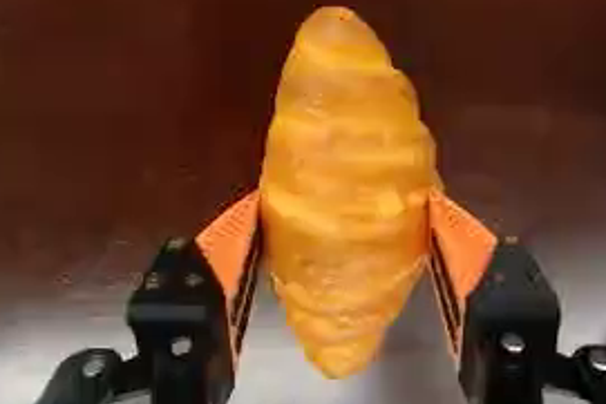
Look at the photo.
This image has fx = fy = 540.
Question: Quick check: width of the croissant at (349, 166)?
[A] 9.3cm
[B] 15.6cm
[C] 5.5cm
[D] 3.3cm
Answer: C

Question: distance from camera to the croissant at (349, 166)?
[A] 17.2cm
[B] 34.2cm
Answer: A

